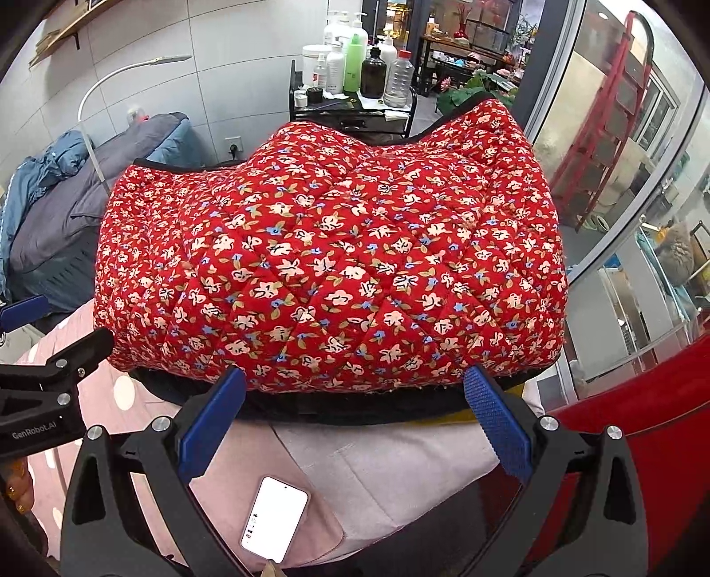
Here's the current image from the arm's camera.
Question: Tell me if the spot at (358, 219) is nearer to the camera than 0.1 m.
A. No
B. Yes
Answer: A

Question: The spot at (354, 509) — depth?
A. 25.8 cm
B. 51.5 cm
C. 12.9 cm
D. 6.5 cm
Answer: A

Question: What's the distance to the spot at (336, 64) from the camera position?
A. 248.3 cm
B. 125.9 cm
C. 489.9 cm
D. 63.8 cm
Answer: D

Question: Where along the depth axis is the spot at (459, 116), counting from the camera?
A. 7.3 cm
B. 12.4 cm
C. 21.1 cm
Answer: C

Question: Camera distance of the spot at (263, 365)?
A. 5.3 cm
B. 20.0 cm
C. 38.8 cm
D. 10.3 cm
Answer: B

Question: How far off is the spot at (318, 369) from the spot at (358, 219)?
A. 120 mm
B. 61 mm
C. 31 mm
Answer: A

